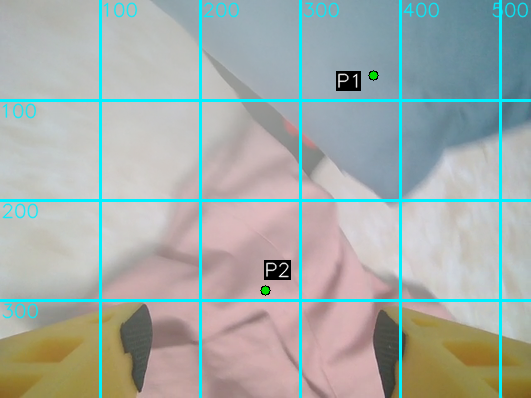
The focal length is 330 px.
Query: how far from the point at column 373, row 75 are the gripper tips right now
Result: The gap between the jaw tips and the point at column 373, row 75 is about 16.8 cm.
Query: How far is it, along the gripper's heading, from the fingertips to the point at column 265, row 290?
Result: The along-axis distance from the fingertips to the point at column 265, row 290 works out to 10.9 cm.
